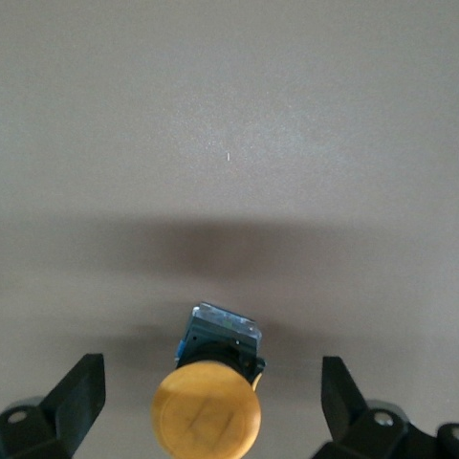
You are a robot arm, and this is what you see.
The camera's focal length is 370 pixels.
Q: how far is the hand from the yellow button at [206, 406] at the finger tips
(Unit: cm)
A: roughly 4 cm
